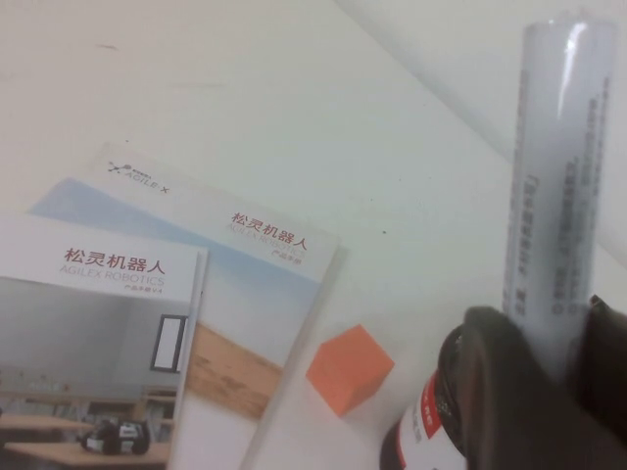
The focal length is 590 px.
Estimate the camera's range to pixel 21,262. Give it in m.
0.411 metres
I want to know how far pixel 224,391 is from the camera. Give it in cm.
38.2 centimetres
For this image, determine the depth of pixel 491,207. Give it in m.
0.636 metres
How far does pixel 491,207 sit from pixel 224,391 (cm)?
38.1 centimetres
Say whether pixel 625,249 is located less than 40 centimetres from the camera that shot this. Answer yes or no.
No
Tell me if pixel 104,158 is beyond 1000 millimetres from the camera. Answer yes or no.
No
